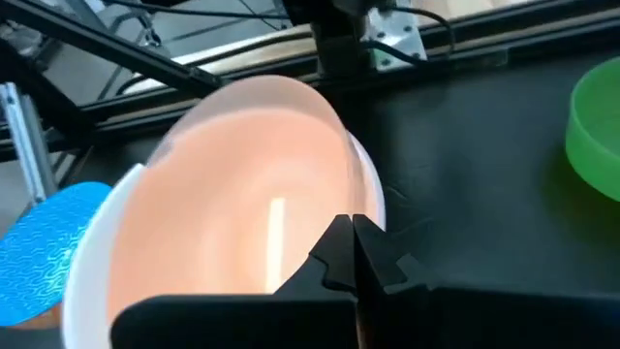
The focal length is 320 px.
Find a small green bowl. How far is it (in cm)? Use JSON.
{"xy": [604, 130], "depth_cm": 24.3}
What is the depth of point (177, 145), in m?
0.21
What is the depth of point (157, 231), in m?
0.21
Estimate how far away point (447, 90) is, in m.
0.32
